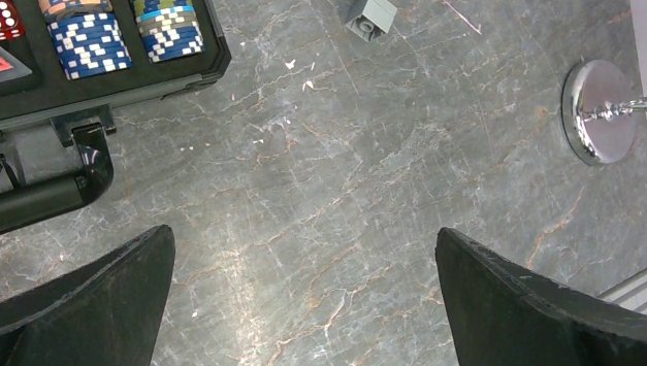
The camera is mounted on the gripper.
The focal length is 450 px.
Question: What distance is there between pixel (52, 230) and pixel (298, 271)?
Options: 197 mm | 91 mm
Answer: 197 mm

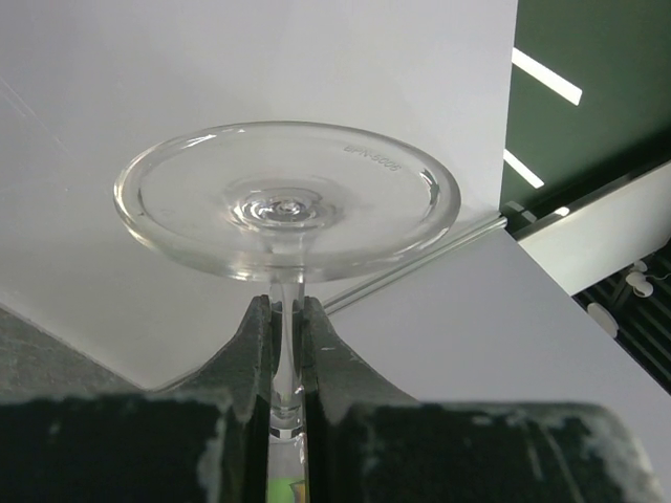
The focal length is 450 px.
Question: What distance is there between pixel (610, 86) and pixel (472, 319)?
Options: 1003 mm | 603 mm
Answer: 1003 mm

